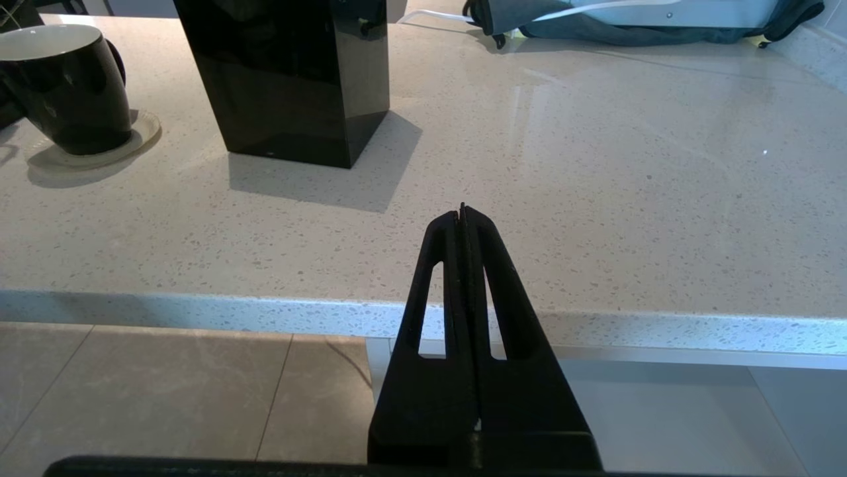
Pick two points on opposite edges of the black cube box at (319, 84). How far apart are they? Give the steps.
Physical size ≈ 17.0 cm
Opposite edges: (203, 84), (388, 84)
Apparent size = 388 - 203 = 185 px
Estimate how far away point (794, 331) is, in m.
0.28
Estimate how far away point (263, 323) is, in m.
0.30
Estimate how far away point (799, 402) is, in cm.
113.2
